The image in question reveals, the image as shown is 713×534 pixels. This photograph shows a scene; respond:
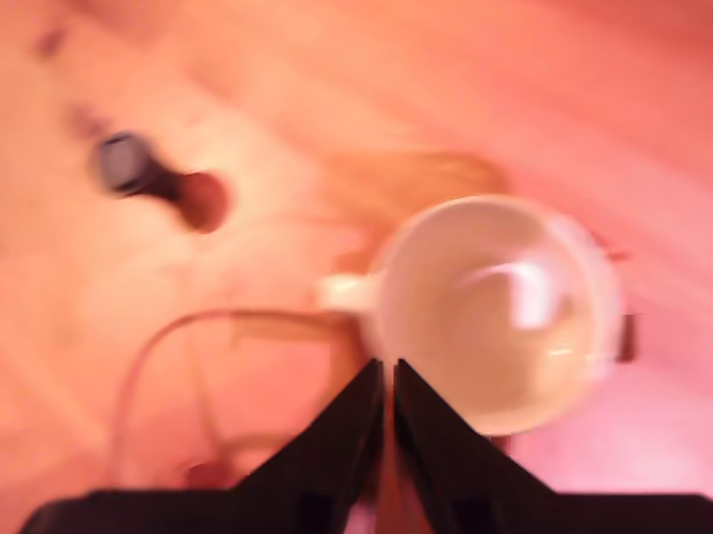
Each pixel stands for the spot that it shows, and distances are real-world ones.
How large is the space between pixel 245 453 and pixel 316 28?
23.8 centimetres

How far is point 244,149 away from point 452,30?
133 mm

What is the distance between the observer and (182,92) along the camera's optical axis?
347 millimetres

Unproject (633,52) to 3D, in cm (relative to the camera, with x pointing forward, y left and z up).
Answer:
(27.6, -13.6, 10.6)

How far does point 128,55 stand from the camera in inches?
14.30

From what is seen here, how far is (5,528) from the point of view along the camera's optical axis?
1.080ft

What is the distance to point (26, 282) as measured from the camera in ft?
1.162

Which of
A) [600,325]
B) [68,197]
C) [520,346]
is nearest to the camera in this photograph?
[600,325]

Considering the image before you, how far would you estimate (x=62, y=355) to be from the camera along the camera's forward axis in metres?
0.338

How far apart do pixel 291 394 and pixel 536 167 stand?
169mm

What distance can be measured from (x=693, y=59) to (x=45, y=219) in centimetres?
37.0

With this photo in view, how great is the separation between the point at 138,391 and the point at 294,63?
20.4 centimetres

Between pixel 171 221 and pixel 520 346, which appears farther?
pixel 171 221

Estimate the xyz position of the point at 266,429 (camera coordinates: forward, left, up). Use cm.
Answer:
(29.6, 4.6, -8.3)

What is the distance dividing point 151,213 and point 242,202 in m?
0.058

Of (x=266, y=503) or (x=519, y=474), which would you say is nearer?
(x=266, y=503)

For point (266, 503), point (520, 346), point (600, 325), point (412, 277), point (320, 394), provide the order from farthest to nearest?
point (320, 394), point (520, 346), point (412, 277), point (600, 325), point (266, 503)

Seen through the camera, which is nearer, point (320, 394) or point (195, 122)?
point (320, 394)

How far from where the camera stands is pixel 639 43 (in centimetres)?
27.6

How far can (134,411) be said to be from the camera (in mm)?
319

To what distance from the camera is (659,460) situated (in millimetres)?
243

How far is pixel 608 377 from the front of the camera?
0.254m

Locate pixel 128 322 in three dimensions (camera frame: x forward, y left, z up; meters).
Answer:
(0.330, 0.128, -0.031)
